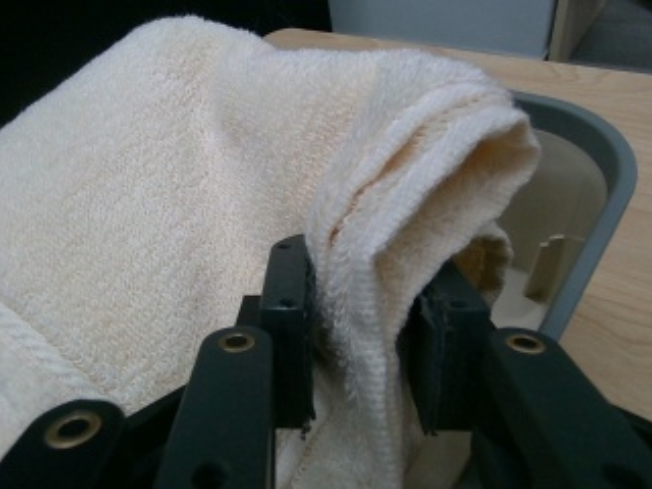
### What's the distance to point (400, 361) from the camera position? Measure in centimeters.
8.8

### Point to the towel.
(139, 174)

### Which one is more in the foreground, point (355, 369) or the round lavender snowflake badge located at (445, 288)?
no round lavender snowflake badge in view

